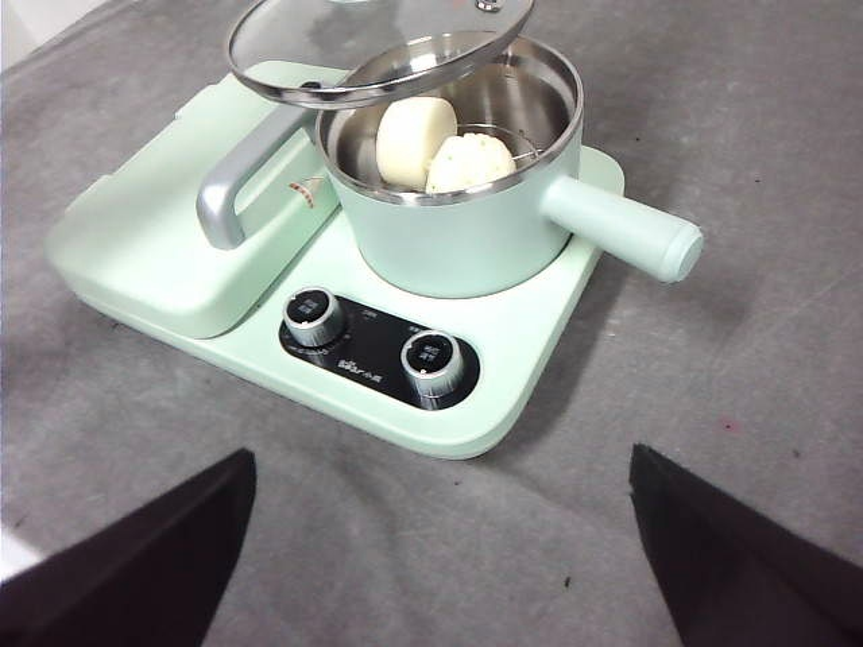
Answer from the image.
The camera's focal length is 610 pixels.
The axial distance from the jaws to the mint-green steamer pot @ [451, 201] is 0.21 meters.
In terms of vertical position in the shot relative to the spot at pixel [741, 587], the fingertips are further up.
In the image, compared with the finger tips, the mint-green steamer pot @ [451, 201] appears higher.
